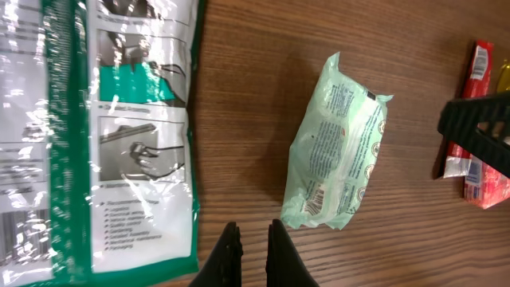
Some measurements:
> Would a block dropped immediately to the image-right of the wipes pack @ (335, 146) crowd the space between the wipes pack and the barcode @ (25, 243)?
no
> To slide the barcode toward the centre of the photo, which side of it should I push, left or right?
left
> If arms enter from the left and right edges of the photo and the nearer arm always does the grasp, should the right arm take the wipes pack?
yes
